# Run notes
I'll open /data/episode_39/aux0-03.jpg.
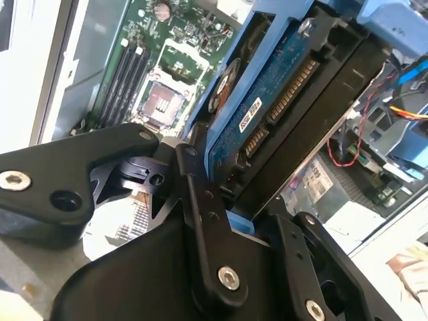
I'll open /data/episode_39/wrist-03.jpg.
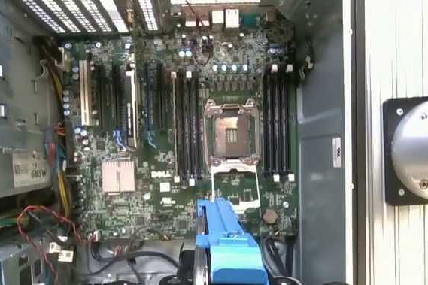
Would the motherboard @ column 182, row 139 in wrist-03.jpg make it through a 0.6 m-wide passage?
Yes.
